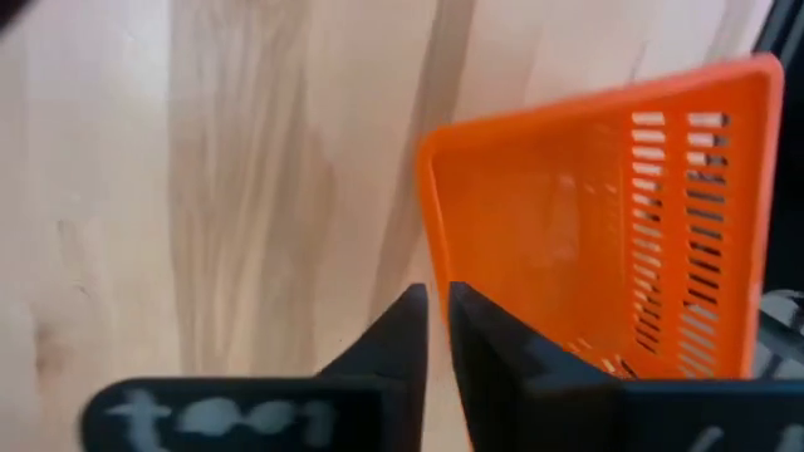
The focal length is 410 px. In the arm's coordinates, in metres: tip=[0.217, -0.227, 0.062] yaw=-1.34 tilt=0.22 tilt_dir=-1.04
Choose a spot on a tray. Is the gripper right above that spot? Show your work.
Tray: at (603, 215)
Where the gripper would land: (393, 229)
Error right in the image ≈ 0.102 m
Error up in the image ≈ 0.002 m
Image right, in the arm's axes = (cos(yaw), sin(yaw)) = (cos(-1.34), sin(-1.34)) = (0.229, -0.973)
Image up, in the arm's axes = (-sin(yaw), cos(yaw)) = (0.973, 0.229)
Move = error right × image right + error up × image up = 0.102 × (0.229, -0.973) + 0.002 × (0.973, 0.229) = (0.025, -0.099) m
Goal = tip + move = (0.217, -0.227) + (0.025, -0.099) = (0.242, -0.326) m
Distance to move = √(0.025² + (-0.099)²) = 0.102 m
Lined up (within 0.02 m)? 0.102 ≥ 0.02, so no
